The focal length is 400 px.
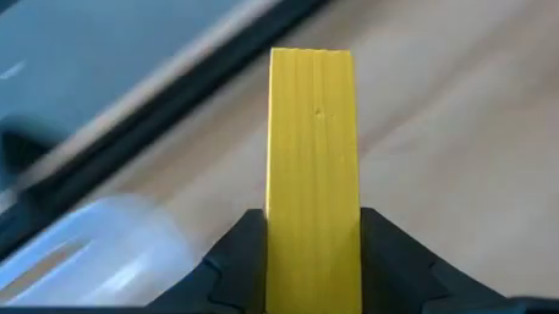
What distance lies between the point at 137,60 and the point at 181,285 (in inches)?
58.05

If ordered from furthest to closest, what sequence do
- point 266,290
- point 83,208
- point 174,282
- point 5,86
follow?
point 5,86, point 83,208, point 174,282, point 266,290

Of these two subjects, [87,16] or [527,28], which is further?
[87,16]

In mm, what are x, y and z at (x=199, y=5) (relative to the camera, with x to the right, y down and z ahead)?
(-285, -541, 1414)

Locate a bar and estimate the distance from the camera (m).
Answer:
(311, 185), 0.098 m

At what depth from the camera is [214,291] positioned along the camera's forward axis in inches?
2.49

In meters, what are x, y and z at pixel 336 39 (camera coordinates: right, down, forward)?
(0.039, -0.081, 0.275)

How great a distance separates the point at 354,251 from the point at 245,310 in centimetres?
3.9

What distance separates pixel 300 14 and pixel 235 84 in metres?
0.07

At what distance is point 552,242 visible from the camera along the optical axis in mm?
222

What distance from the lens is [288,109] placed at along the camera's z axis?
10.5 cm

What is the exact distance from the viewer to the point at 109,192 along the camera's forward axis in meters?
0.26

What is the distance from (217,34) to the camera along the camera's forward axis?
0.902ft

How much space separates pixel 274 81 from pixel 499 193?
18.6cm

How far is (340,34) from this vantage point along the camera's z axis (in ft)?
0.91

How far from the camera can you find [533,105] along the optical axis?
246 mm

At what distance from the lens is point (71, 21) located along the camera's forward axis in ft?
4.86

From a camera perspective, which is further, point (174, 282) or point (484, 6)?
point (484, 6)
